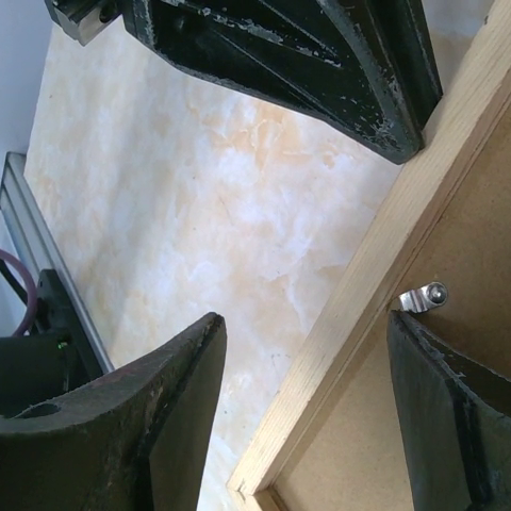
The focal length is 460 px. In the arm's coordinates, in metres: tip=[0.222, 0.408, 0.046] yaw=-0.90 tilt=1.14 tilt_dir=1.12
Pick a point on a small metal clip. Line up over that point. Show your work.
Small metal clip: pixel (424, 298)
Going straight down, the gripper lands at: (333, 320)
Gap right in the picture: about 0.030 m
Gap up in the picture: about 0.008 m
Picture right, in the arm's axes = (cos(yaw), sin(yaw)) = (cos(-0.90), sin(-0.90)) = (0.622, -0.783)
Picture up, in the arm's axes = (-sin(yaw), cos(yaw)) = (0.783, 0.622)
Move = gap right * picture right + gap up * picture up = 0.030 * (0.622, -0.783) + 0.008 * (0.783, 0.622) = (0.025, -0.019) m
New position = tip + move = (0.222, 0.408) + (0.025, -0.019) = (0.247, 0.389) m
Distance to move = sqrt(0.025^2 + (-0.019)^2) = 0.031 m
Lined up to begin with (within 0.02 m)? 0.031 >= 0.02, so no
